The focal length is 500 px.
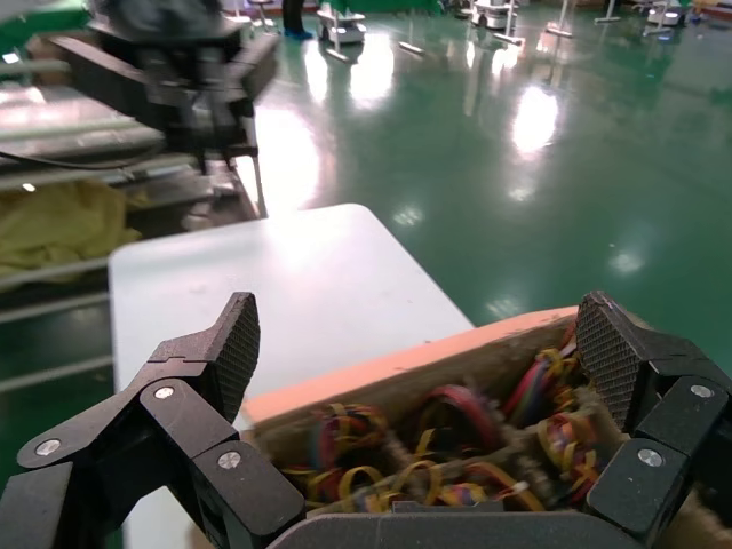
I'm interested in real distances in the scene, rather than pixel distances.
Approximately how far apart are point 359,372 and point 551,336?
19.6cm

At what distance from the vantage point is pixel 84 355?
1808mm

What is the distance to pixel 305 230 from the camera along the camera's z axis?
3.802 ft

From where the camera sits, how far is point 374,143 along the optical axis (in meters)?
3.77

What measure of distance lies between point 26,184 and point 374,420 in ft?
4.47

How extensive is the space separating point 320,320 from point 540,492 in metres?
0.57

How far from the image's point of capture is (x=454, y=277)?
2.45m

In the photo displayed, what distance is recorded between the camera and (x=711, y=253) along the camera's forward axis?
8.532 ft

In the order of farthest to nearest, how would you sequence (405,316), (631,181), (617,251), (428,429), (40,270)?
(631,181) → (617,251) → (40,270) → (405,316) → (428,429)

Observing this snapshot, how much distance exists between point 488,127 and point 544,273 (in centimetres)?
198.0

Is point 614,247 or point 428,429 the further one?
point 614,247

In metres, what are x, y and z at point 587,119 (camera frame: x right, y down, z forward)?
(1.906, -1.332, 4.217)

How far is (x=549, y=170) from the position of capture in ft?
11.20

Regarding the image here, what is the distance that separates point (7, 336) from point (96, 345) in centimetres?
36.1

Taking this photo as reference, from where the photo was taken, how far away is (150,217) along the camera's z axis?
1.88 m

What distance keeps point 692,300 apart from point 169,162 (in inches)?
90.85

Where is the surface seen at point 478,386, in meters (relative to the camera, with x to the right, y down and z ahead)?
(0.107, 0.106, 0.468)

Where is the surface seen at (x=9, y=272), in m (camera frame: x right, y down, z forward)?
(-0.997, -0.004, 1.423)

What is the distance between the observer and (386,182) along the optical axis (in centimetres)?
326.8

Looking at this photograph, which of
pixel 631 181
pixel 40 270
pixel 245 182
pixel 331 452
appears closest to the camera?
pixel 331 452

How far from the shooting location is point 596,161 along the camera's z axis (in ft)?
11.59

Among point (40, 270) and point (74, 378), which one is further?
point (74, 378)

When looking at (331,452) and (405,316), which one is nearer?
(331,452)
